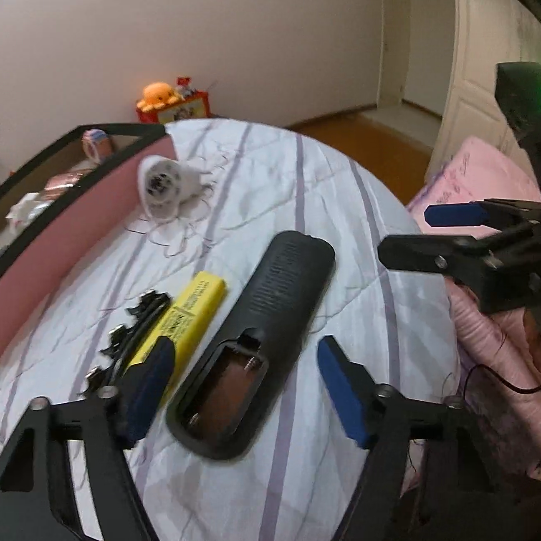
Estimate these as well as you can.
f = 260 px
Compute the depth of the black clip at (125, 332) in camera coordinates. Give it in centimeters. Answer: 14.0 cm
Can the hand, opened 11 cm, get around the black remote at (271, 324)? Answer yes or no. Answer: yes
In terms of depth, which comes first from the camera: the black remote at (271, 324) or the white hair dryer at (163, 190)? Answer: the black remote
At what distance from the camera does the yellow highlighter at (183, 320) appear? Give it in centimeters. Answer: 13.9 cm
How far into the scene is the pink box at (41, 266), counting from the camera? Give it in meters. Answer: 0.161 m
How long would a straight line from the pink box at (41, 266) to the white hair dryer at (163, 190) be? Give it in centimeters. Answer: 12.2 cm
